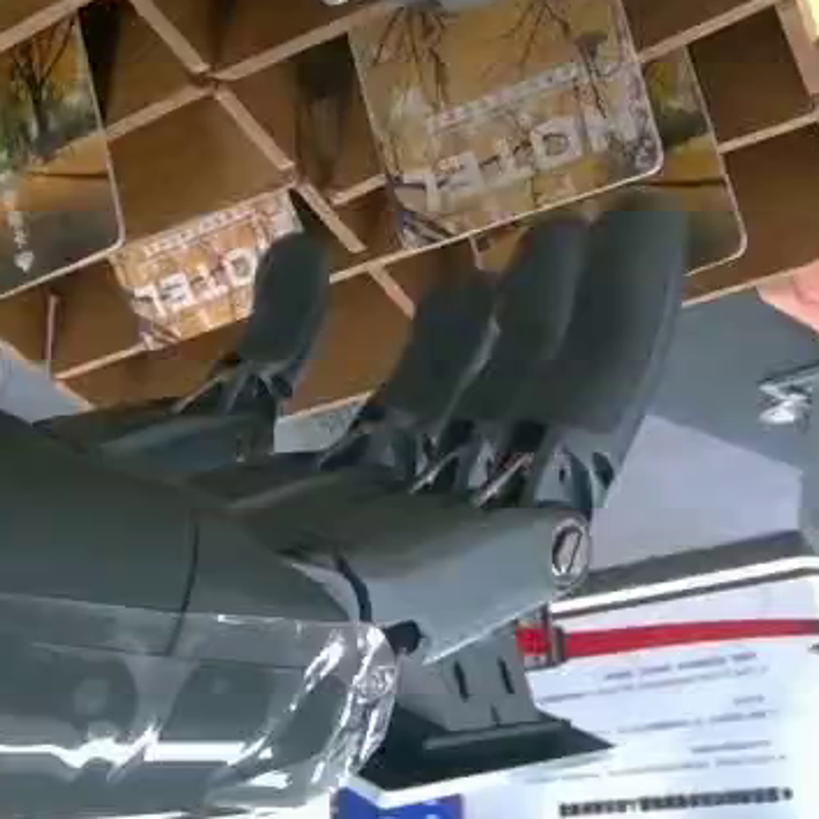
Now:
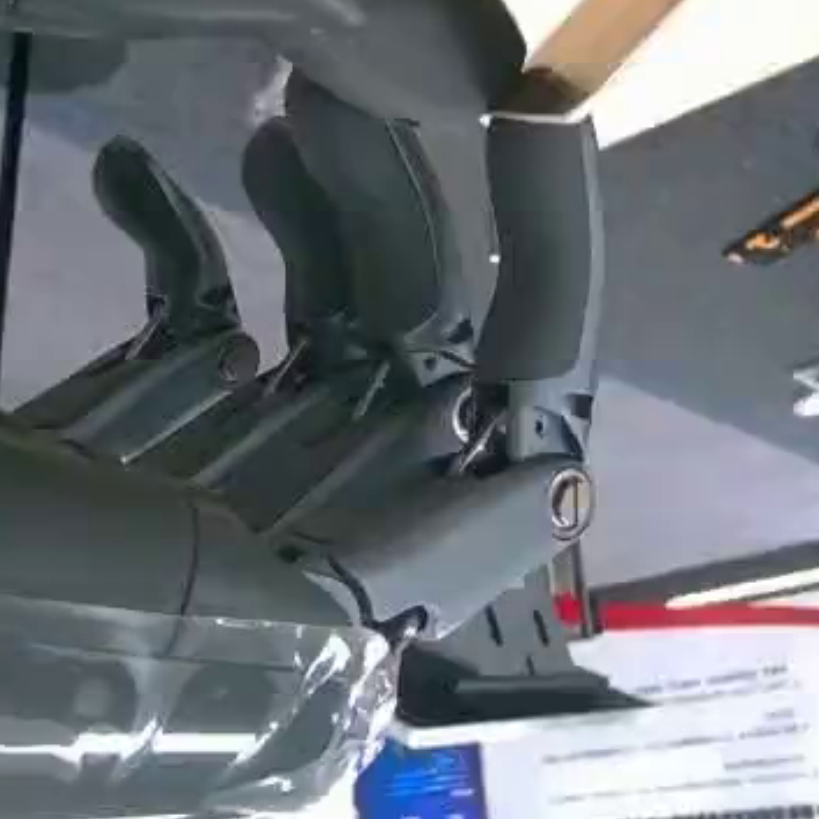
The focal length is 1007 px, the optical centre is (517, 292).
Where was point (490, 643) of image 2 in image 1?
[458, 699]
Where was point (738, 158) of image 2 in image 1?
hidden
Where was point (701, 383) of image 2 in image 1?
[674, 392]
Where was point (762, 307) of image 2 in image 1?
[732, 325]
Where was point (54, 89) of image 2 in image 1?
hidden
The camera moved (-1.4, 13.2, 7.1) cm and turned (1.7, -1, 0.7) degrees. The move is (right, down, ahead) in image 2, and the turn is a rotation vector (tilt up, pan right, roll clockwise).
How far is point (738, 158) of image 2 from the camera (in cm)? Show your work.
Same point in image 1: hidden, so can't triangulate
Estimated depth ≈ 212.1 cm
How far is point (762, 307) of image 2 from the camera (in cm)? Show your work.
Same point in image 1: (732, 325)
Lens distortion: small
With the camera's turn undone = (732, 325) rotated by (-1.7, 1, -0.7) degrees = (751, 352)
Parallax in y = 352 - 307 = 45 px
Pixels from centre = 352 - 292 = 60 px
Depth = (focal length × move down - pixels from centre × move ahead) / parallax = (1007 × 13.2 - 60 × 7.1) / 45 = (13292.4 - 426) / 45 = 12866.4 / 45 = 285.9 cm
